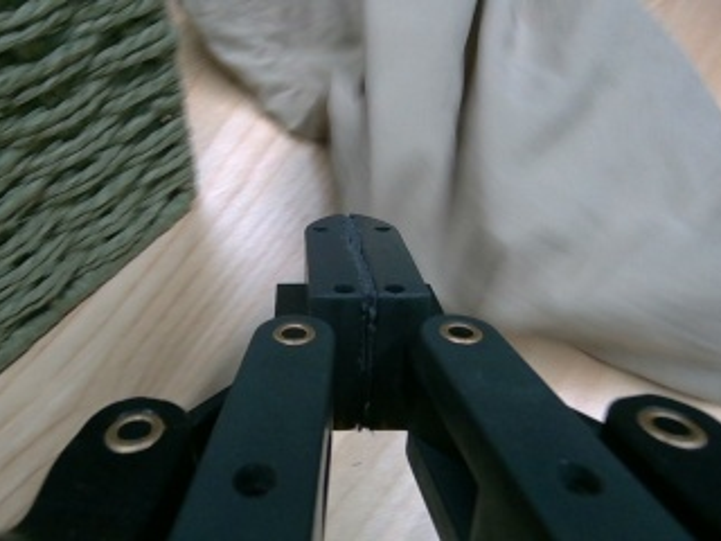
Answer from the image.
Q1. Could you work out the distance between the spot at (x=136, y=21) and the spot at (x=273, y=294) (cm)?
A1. 7.8 centimetres

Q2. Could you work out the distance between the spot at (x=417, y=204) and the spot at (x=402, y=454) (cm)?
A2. 6.8 centimetres

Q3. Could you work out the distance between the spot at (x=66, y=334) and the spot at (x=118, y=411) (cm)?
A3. 8.5 centimetres

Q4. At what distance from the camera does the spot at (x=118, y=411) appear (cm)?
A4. 6.1 centimetres

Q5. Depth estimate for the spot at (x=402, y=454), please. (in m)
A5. 0.126 metres

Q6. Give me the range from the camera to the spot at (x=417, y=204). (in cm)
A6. 14.3 centimetres

